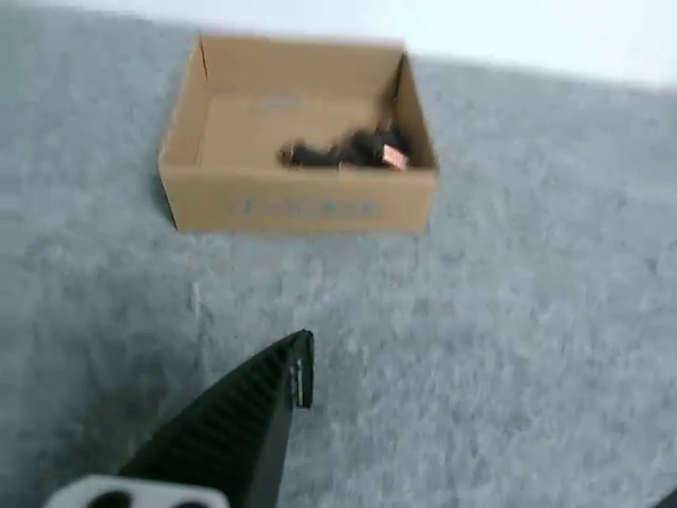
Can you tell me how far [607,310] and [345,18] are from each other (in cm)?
33.3

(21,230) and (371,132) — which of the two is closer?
(21,230)

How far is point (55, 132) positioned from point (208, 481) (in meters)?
0.331

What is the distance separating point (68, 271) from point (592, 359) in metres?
0.282

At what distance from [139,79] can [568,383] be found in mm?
367

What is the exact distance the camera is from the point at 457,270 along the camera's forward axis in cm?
27.8

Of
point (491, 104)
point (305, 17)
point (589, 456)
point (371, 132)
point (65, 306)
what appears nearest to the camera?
point (589, 456)

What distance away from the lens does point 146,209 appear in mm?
291

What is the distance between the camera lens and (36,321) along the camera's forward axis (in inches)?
9.41

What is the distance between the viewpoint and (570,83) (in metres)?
0.424

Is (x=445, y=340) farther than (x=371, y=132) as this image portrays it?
No

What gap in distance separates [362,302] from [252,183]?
8.8cm

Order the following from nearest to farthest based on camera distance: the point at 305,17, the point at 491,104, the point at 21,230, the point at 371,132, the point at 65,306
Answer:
the point at 65,306 → the point at 21,230 → the point at 371,132 → the point at 491,104 → the point at 305,17

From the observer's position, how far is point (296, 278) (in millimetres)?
266

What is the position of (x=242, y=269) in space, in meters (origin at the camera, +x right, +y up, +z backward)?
(-0.060, -0.008, -0.267)

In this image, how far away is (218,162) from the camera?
32.1 centimetres

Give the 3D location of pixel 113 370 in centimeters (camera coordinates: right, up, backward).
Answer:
(-11.1, -5.5, -22.5)

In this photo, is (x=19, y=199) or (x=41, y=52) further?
(x=41, y=52)

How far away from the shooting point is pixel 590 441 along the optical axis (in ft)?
0.725

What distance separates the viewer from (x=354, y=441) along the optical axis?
213mm

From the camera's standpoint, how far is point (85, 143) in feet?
1.067

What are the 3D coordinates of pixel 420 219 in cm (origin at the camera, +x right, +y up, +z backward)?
(4.3, 2.1, -28.9)

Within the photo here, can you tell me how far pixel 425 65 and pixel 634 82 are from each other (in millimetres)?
193
